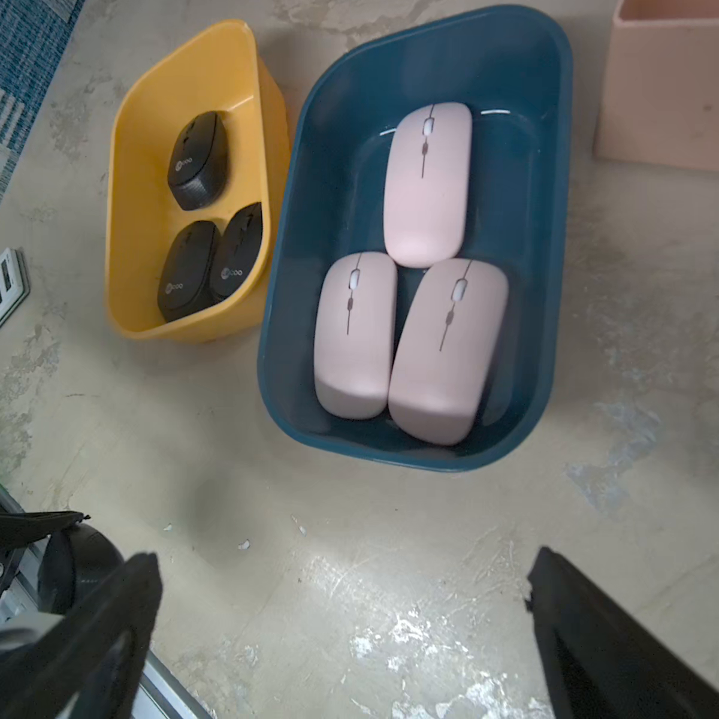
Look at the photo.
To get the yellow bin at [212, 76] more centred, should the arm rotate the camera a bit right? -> no
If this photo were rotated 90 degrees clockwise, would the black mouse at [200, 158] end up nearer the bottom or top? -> top
